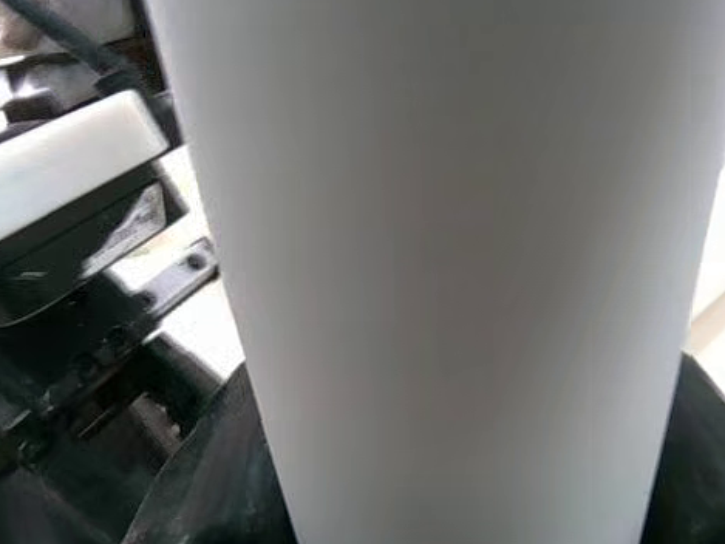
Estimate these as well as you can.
> Depth comparison between the spot at pixel (176, 462) and the spot at pixel (115, 320): which is farther?
spot at pixel (115, 320)
> Estimate the camera's range to the spot at pixel (186, 260). Report lengths in inches. Roughly is fine.
7
> How far does the camera sit from the spot at pixel (302, 254)? Report lengths in inches. Roughly is fine.
2
> How far does the camera sit from the spot at pixel (47, 161)? Report lengths in inches. Roughly is fine.
4
> how far between the spot at pixel (243, 478) and the spot at pixel (47, 161)
Report lengths in inches. Roughly is fine.
3
> Estimate the distance between the camera and the spot at pixel (243, 478). Report lengths in inches. Roughly is fine.
2
